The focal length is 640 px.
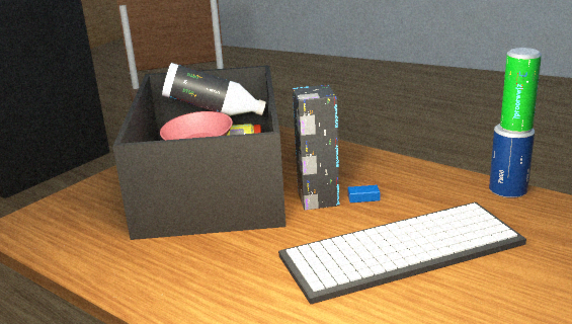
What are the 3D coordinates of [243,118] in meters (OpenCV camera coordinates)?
(-0.092, -0.093, 1.377)

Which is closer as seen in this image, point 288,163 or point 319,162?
point 319,162

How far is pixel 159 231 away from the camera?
41.54 inches

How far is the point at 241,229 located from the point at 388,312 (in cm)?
31.3

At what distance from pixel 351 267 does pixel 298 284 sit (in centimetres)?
8.1

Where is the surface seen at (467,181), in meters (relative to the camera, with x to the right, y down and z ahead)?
(0.336, 0.037, 1.178)

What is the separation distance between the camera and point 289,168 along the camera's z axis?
1272 millimetres

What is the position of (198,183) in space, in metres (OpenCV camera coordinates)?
(-0.140, 0.035, 1.023)

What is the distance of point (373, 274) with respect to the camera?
0.91 meters

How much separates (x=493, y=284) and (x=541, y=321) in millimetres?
91

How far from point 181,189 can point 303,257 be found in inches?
9.04

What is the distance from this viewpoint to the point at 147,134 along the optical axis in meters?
1.24

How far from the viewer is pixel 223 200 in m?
1.04

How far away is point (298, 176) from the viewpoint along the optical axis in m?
1.14

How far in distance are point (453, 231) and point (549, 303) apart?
189mm

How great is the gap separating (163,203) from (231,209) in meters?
0.11

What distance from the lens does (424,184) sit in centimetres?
117.7

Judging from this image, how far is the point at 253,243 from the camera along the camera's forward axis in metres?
1.03

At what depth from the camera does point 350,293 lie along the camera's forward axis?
89.1 centimetres
